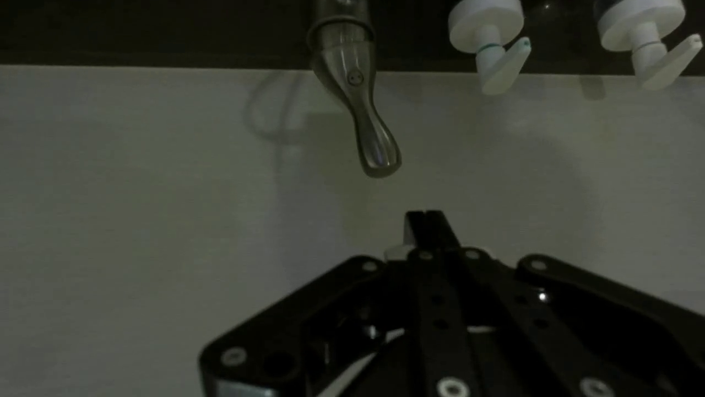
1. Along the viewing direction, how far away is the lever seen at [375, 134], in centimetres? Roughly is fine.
26 cm.
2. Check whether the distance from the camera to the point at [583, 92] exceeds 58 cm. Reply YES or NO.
NO.
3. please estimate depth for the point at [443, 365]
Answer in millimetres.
74 mm.
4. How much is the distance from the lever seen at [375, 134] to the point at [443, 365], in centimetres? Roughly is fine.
20 cm.
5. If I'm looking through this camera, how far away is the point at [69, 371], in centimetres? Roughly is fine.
36 cm.
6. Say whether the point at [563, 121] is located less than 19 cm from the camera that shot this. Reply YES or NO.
NO.
